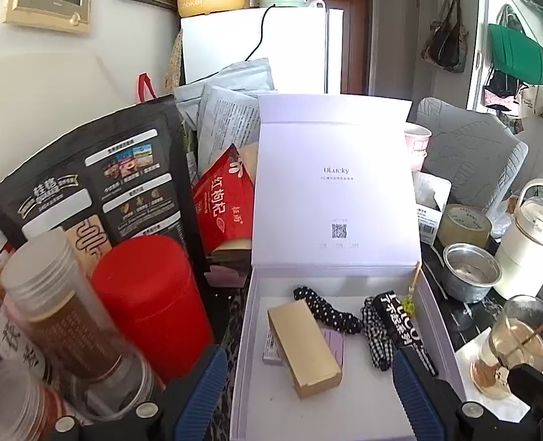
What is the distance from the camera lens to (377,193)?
398 mm

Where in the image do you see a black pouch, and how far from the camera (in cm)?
(101,173), 28.6 cm

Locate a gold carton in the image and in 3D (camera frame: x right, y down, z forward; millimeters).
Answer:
[308, 351], at (35, 127, 273)

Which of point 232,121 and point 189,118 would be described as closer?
point 232,121

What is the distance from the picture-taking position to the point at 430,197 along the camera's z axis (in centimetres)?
46.8

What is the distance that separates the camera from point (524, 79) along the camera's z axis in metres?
1.234

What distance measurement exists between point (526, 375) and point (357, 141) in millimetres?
392

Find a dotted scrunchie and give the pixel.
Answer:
(328, 311)

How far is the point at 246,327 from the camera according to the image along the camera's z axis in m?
0.310

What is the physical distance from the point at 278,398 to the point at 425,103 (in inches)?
35.17

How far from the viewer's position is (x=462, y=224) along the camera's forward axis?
49.8 centimetres

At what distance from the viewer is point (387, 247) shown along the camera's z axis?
14.65 inches

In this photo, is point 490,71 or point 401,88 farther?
point 401,88

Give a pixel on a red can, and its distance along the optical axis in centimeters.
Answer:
[146,301], 23.2 centimeters

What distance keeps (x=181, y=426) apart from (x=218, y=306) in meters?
0.347

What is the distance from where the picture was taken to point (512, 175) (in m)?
0.486

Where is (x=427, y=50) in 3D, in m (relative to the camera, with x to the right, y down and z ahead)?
(1.109, -1.352, 1.821)

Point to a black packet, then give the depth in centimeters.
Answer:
(402, 326), 30.2 centimeters

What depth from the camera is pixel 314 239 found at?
15.14 inches

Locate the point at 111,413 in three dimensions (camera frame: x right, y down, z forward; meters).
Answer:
(-0.132, 0.142, 0.178)

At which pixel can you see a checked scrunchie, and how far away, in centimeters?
(375, 336), 31.5 centimeters

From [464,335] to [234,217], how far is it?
35.2 cm

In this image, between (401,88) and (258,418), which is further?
(401,88)
